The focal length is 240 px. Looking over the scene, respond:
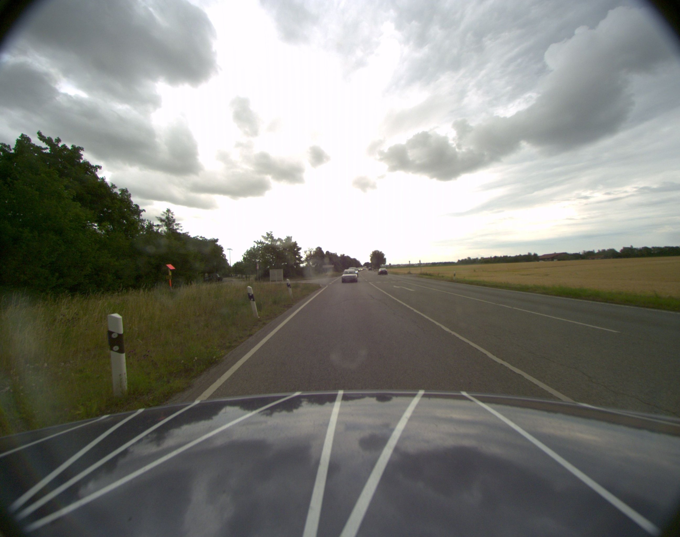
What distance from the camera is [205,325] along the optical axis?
7600 mm

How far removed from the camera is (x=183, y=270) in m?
19.1

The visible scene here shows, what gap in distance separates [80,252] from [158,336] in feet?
31.7

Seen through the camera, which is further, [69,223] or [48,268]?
[69,223]

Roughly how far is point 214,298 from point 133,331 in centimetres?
492

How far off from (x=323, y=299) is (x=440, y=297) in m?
6.14

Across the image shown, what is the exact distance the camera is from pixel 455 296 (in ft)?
41.9

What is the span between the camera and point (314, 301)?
11.9m

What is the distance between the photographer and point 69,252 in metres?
10.6

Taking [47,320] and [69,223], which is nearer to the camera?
[47,320]

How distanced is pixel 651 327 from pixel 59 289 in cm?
2214

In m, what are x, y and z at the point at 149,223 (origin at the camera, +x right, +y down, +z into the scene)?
(-35.20, -8.72, 43.81)

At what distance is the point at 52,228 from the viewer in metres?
9.88

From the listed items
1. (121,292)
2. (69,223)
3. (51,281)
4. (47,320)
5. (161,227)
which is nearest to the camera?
(47,320)

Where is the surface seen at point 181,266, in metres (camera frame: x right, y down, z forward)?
(-12.95, -0.39, 19.40)

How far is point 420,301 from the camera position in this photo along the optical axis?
37.2ft

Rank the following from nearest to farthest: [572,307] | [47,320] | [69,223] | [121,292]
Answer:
[47,320]
[572,307]
[69,223]
[121,292]

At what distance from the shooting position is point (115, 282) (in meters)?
13.7

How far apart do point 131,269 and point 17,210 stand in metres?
5.50

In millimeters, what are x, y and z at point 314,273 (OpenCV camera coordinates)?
(-7783, 602, 69157)

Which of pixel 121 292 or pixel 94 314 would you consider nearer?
pixel 94 314

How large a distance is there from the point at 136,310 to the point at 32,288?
4.85m

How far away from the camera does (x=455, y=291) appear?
1526 cm
